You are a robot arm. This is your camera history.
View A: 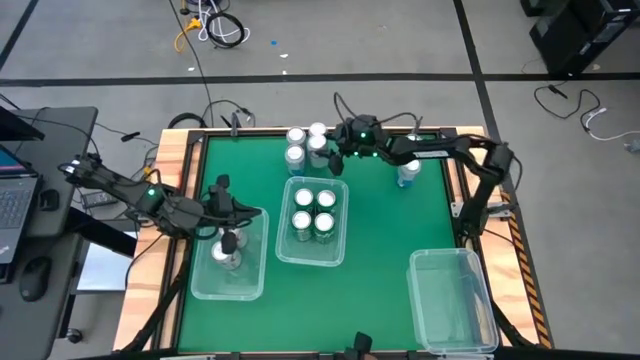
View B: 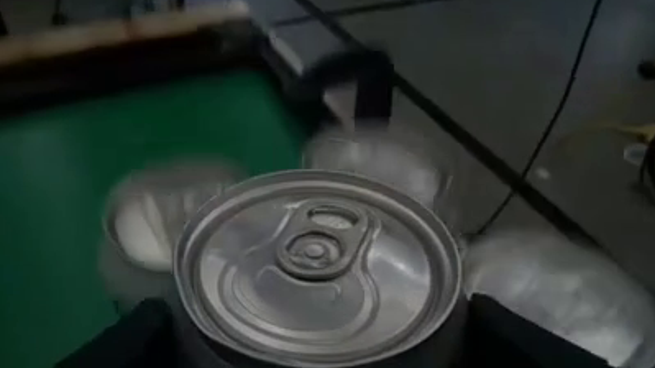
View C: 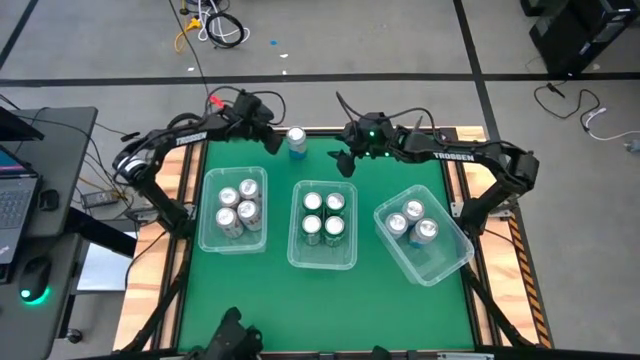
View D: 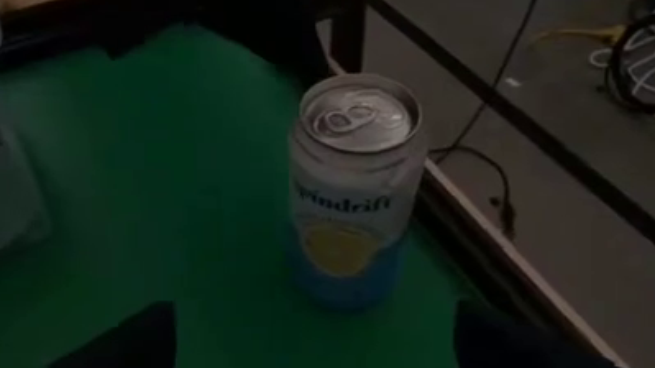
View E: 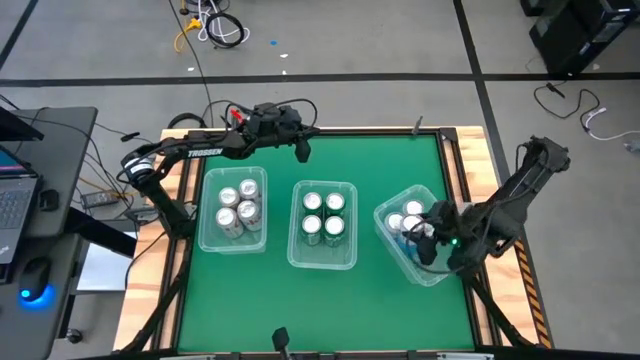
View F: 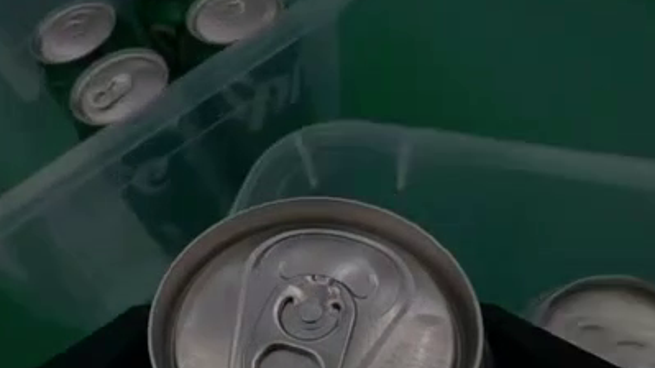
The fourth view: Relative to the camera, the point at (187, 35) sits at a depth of 52.6 centimeters.
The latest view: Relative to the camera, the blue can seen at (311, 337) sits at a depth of 8.8 centimeters.
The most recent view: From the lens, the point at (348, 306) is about 9.3 centimeters away.
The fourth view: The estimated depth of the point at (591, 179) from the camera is 163.1 centimeters.
